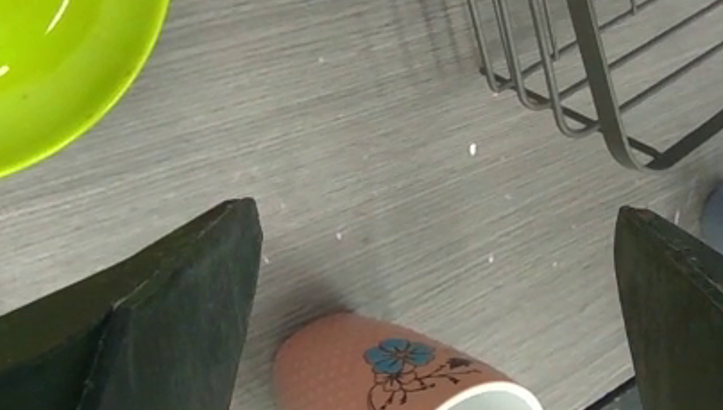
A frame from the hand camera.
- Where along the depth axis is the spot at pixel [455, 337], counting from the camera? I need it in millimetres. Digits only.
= 402
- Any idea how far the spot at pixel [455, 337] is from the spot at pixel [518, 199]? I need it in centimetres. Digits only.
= 7.8
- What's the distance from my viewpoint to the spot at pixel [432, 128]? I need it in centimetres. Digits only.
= 35.9
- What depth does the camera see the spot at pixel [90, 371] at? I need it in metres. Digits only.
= 0.084
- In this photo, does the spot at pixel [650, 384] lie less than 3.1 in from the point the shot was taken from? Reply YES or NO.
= NO.
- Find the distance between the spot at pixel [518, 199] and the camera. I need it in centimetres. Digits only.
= 40.1
